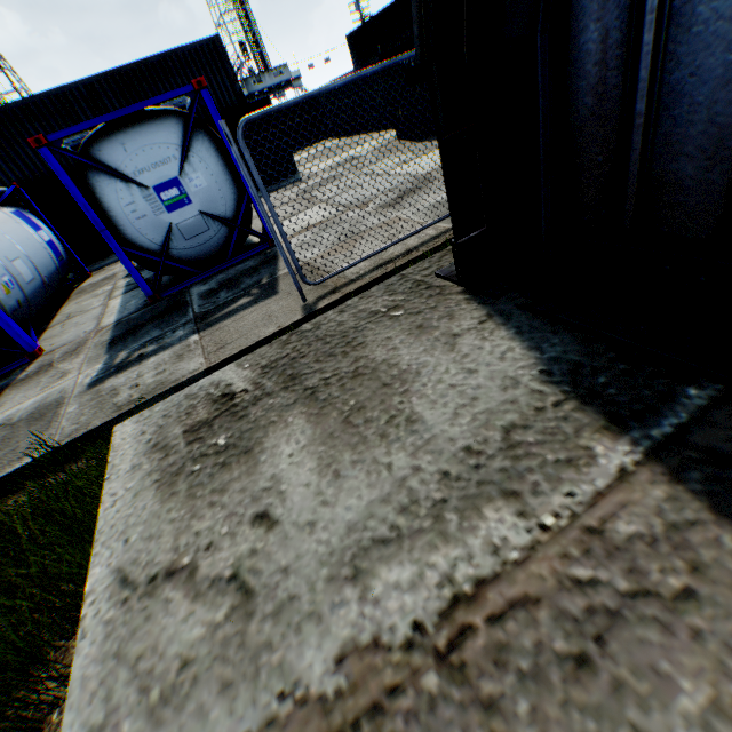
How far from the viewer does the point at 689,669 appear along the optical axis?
3.39 feet

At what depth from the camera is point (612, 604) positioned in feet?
3.92

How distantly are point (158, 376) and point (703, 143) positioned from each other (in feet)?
17.5

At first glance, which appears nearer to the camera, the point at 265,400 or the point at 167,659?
the point at 167,659

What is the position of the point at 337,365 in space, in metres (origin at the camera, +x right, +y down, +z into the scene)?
(-0.21, 0.00, 2.76)

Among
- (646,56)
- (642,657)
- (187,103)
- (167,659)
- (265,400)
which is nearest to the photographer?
(642,657)

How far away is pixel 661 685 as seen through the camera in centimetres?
102

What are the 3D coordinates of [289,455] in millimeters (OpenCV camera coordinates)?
(-452, 534, 2176)

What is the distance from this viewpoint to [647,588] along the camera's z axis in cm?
120

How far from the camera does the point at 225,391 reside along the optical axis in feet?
9.72

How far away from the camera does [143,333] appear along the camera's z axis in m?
6.24

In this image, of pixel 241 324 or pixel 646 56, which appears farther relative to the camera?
pixel 241 324

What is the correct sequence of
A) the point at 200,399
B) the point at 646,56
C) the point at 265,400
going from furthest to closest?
the point at 200,399
the point at 265,400
the point at 646,56

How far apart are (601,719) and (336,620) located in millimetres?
859

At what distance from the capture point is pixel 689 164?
1669mm

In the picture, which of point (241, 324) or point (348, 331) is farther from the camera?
point (241, 324)

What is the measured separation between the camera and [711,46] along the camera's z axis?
1.42 m

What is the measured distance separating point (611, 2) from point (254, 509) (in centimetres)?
292

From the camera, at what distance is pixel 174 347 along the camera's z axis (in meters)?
5.35

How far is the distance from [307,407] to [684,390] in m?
2.04

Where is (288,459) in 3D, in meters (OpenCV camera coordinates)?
(-0.45, 0.55, 2.16)

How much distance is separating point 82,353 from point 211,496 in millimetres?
5961

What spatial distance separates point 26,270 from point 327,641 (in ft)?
36.1
